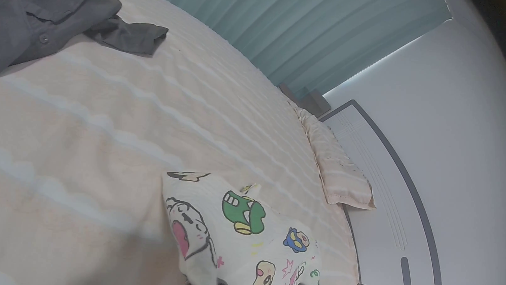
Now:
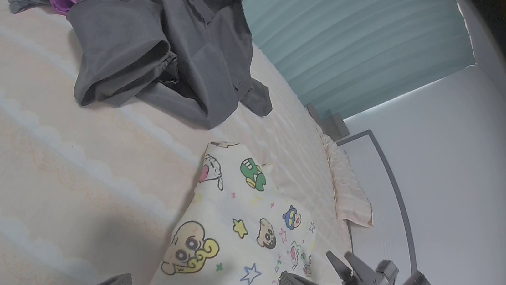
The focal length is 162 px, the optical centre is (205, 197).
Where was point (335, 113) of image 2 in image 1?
[313, 91]
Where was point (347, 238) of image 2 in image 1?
[346, 226]
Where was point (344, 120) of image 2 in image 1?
[323, 96]
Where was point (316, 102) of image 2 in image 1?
[288, 81]
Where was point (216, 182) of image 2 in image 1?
moved
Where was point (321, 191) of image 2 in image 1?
[293, 164]
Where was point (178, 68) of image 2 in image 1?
out of view
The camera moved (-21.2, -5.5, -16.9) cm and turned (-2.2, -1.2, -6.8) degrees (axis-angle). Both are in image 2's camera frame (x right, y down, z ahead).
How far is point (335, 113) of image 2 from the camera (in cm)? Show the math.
Match in image 1: (313, 91)
Lens distortion: too large to triangulate
Estimated depth ≈ 133.0 cm
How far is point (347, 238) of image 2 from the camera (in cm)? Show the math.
Match in image 1: (346, 226)
Lens distortion: too large to triangulate
Estimated depth ≈ 85.3 cm
